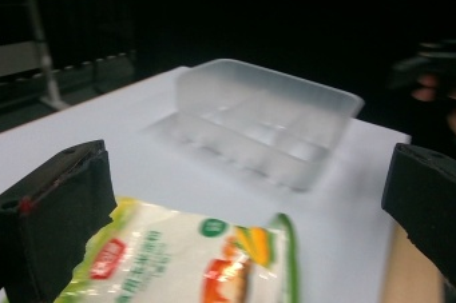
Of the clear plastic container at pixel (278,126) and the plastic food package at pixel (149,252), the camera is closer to the plastic food package.
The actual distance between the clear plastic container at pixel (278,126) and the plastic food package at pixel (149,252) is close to 31.2 cm.
